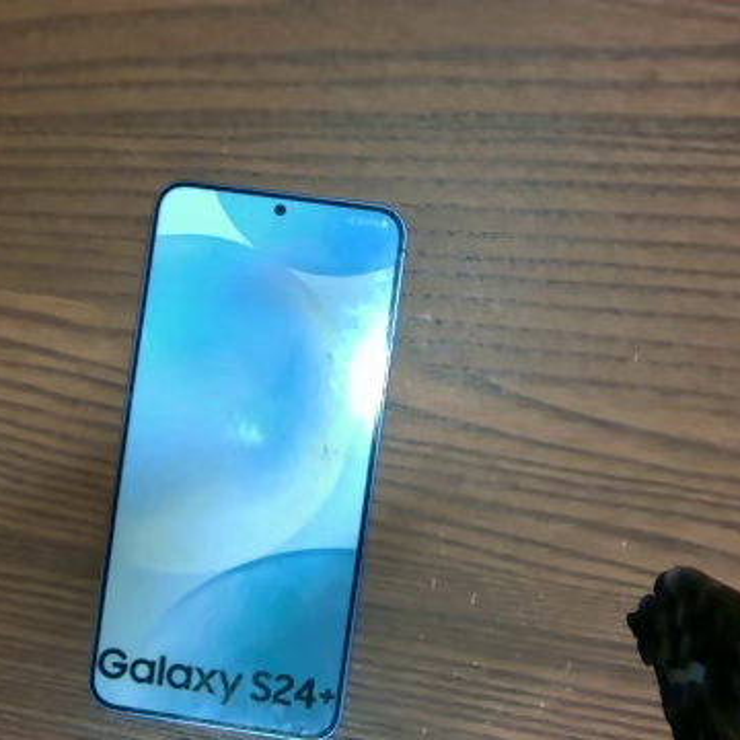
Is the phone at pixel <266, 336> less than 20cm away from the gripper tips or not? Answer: yes
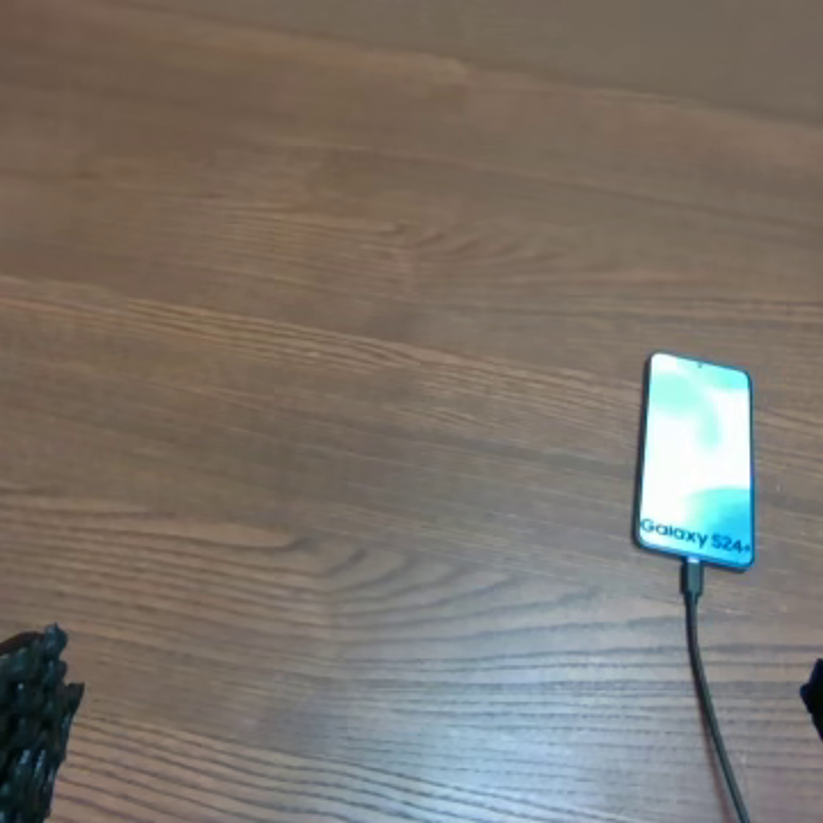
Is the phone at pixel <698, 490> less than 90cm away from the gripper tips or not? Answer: yes
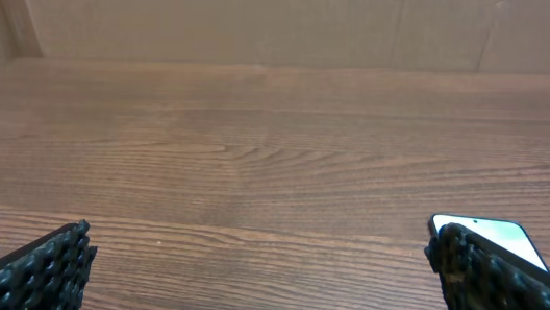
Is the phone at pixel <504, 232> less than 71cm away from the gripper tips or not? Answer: yes
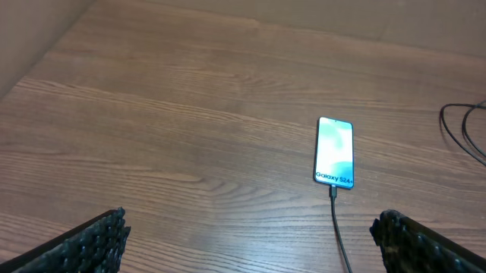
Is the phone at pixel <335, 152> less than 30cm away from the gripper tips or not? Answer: no
